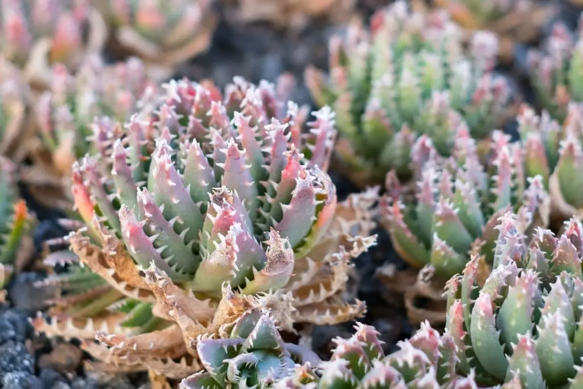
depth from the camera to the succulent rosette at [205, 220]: 32.4 cm
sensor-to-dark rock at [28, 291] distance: 38.0 cm
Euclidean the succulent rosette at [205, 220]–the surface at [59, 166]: 11.4 cm
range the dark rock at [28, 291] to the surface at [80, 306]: 3.0 cm
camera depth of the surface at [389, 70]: 42.0 cm
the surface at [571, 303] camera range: 30.5 cm
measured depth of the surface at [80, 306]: 36.3 cm
